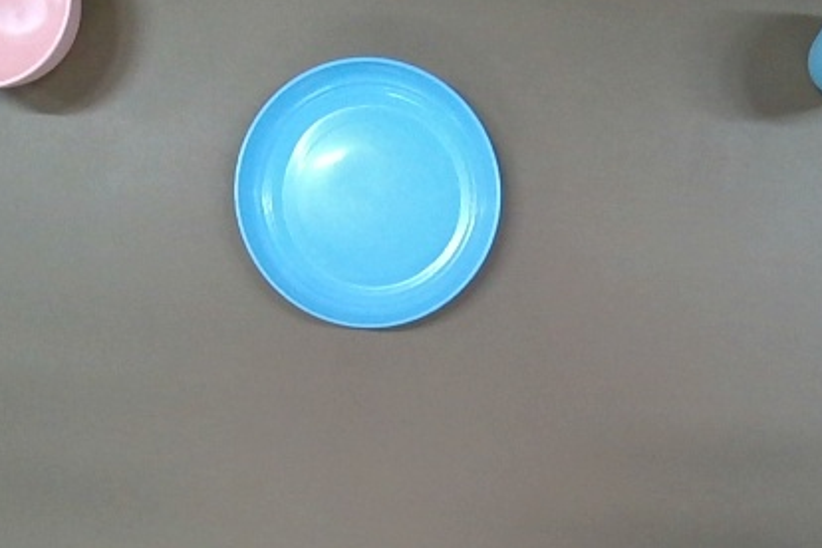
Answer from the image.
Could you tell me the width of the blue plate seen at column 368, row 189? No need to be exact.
Approx. 199 millimeters
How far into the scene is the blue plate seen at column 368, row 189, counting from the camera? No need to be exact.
Approx. 588 millimeters
